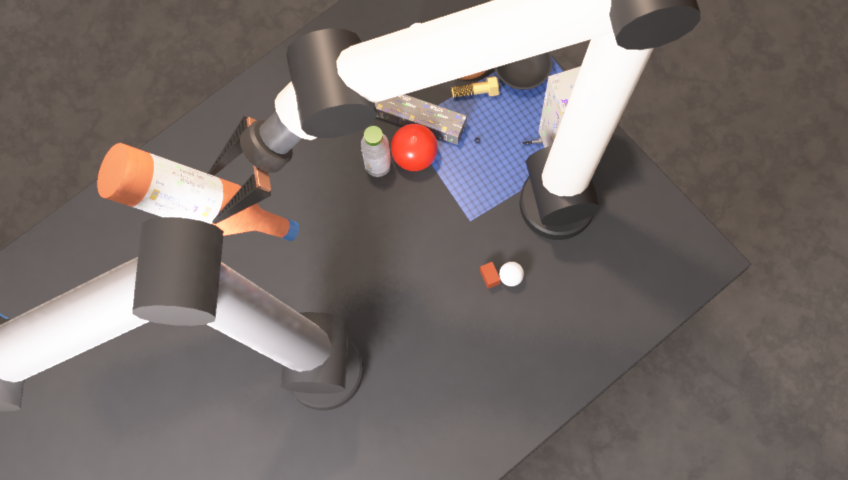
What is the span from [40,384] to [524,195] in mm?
858

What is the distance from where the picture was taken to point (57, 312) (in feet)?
4.728

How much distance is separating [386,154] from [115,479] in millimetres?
684

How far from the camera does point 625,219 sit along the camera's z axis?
202.3 centimetres

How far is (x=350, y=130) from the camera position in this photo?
154.5 cm

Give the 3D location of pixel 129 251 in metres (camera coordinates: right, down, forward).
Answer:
(-0.500, 0.020, 2.024)

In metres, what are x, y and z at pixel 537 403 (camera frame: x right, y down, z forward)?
(0.184, 0.265, 1.932)

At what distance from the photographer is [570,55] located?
10.247 feet

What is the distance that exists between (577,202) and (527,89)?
28.7 cm

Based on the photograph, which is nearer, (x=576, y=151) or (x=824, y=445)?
(x=576, y=151)

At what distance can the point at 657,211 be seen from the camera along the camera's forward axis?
6.649 feet

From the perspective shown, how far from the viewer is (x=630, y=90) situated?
1540 millimetres

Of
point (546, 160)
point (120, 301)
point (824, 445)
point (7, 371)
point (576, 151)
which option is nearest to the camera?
point (120, 301)

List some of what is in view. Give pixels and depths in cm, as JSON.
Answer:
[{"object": "block", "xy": [490, 275], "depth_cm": 197.2}]

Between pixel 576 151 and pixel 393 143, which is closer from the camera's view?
pixel 576 151

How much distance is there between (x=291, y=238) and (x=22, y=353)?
0.441m

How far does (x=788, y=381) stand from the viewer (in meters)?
2.853

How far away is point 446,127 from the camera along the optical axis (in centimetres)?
204.1
